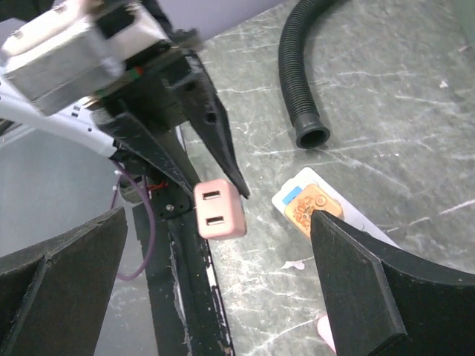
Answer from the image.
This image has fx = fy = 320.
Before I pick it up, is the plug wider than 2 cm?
Yes
